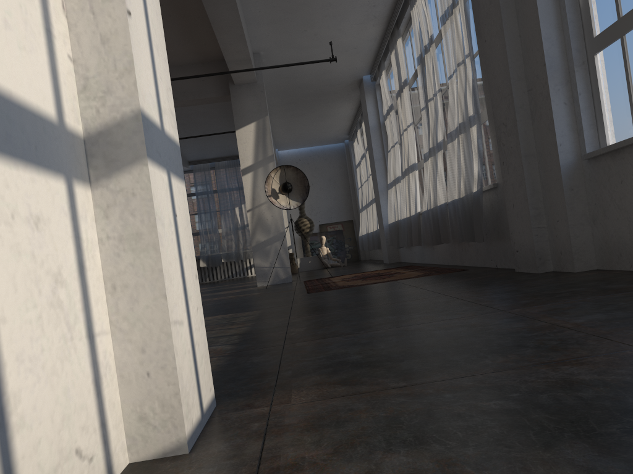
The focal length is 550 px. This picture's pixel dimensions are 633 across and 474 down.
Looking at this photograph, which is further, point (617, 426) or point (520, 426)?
point (520, 426)

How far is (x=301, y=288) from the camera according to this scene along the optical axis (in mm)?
7058

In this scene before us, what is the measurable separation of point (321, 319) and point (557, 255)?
6.96 ft

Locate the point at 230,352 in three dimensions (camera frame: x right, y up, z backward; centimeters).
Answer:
(-53, -50, -265)

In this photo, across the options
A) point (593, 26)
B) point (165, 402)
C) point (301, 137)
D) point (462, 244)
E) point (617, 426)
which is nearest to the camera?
point (617, 426)

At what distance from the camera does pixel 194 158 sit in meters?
17.4

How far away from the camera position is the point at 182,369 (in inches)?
51.6

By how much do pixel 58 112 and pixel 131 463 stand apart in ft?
2.58

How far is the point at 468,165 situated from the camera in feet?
19.2

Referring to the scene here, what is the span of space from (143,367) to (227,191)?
674 inches

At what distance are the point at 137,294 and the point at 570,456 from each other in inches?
37.5

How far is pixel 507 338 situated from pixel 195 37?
308 inches

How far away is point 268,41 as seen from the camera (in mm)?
8922

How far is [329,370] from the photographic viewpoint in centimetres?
193

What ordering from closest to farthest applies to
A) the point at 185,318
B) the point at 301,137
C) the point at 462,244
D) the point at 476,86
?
1. the point at 185,318
2. the point at 476,86
3. the point at 462,244
4. the point at 301,137

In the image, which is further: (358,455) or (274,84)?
(274,84)

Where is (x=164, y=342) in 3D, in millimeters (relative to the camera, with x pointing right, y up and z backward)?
(-403, -214, -1256)

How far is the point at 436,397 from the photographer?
1422mm

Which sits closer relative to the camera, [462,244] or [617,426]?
[617,426]

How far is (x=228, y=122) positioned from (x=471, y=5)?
9.15m

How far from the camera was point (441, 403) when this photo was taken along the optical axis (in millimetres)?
1358

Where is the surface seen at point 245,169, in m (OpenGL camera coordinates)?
(-1.61, 1.36, -9.32)

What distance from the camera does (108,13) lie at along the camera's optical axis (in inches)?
49.5
